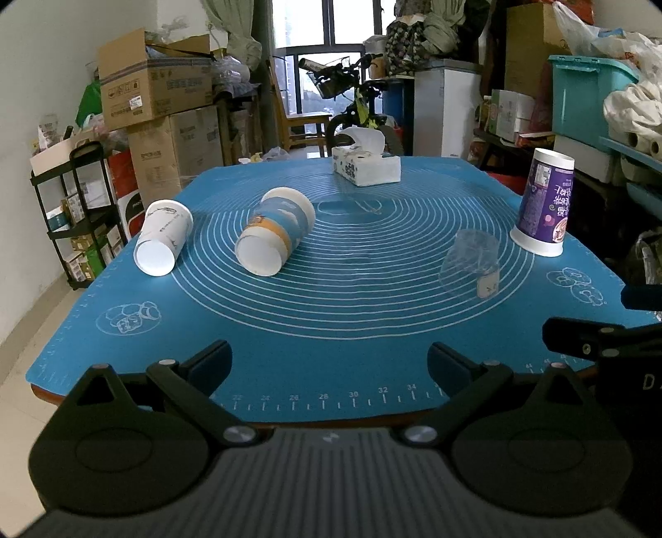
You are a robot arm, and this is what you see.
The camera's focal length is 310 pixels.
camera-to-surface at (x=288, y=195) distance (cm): 32
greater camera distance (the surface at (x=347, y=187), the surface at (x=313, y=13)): surface at (x=313, y=13)
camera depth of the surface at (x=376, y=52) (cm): 224
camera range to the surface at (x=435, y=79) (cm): 147
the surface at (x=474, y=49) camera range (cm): 163
